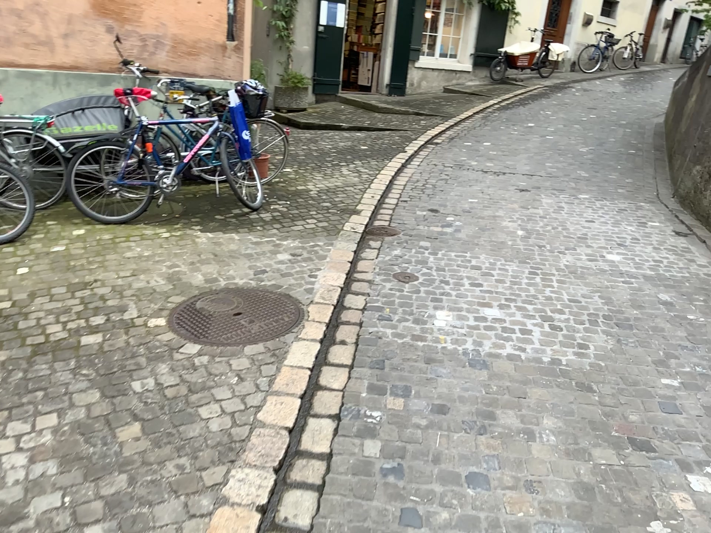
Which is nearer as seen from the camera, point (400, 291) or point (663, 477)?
point (663, 477)

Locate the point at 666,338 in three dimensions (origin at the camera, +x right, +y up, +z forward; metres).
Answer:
(1.78, -0.40, 3.33)

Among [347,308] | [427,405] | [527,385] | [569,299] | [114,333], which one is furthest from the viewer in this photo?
[569,299]

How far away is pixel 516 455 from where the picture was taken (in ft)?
7.64

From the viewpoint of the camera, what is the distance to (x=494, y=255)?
4.45 metres

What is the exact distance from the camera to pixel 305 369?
2768 mm

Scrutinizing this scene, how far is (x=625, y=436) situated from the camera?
2477 mm

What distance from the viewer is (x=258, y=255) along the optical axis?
413cm

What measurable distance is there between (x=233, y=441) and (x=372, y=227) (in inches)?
113

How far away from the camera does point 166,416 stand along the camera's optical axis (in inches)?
94.6

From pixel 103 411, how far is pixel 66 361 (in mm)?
494

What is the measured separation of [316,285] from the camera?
3.67 meters

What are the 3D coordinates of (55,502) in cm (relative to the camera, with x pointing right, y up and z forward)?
(-97, -78, 196)

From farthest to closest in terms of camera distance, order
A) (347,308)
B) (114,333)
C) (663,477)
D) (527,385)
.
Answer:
(347,308), (114,333), (527,385), (663,477)

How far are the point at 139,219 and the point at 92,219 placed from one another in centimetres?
36

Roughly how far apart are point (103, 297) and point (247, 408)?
1.46 meters

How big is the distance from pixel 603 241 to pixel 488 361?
2412 millimetres

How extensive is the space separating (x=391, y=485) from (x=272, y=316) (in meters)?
1.36

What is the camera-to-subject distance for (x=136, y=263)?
3.93m

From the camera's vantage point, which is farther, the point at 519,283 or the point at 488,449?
the point at 519,283

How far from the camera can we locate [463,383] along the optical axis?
9.19ft

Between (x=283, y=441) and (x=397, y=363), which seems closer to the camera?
(x=283, y=441)

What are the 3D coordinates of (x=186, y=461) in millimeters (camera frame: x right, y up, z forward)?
(-594, -704, 2148)
